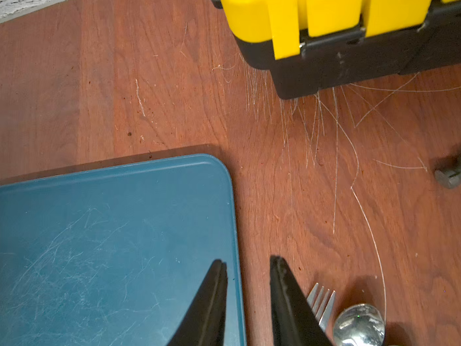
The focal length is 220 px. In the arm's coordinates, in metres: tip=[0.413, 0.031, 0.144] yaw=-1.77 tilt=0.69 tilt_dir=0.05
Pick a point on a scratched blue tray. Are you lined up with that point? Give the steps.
Scratched blue tray: pixel (90, 250)
Spot straight below the gripper: (280, 229)
Gap right in the image ~ -0.221 m
Gap up in the image ~ -0.030 m
Image right, in the arm's axes = (cos(yaw), sin(yaw)) = (cos(-1.77), sin(-1.77)) = (-0.198, -0.980)
Image up, in the arm's axes = (-sin(yaw), cos(yaw)) = (0.980, -0.198)
Move = gap right * image right + gap up * image up = -0.221 * (-0.198, -0.980) + (-0.030) * (0.980, -0.198) = (0.014, 0.223) m
Goal = tip + move = (0.413, 0.031) + (0.014, 0.223) = (0.427, 0.254) m
Distance to move = sqrt(0.014**2 + 0.223**2) = 0.223 m
Lined up (within 0.02 m)? 0.223 >= 0.02, so no
